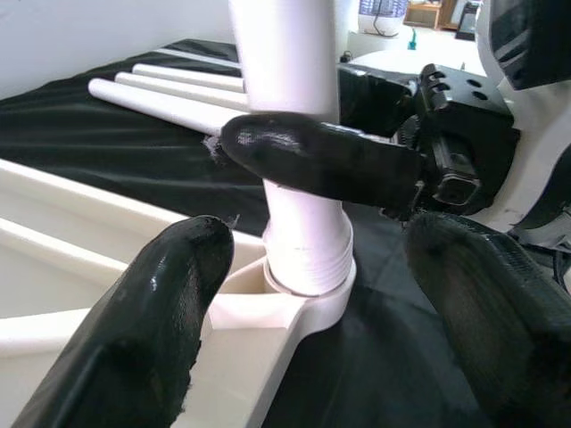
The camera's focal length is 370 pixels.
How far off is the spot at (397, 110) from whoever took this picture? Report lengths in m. 0.165 m.
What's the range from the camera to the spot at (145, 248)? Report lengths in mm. 75 mm.
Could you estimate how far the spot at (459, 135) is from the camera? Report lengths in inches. 5.1 in.
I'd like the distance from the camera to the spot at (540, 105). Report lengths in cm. 12.1 cm.
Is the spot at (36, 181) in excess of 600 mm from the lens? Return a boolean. False
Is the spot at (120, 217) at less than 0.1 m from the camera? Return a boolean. False
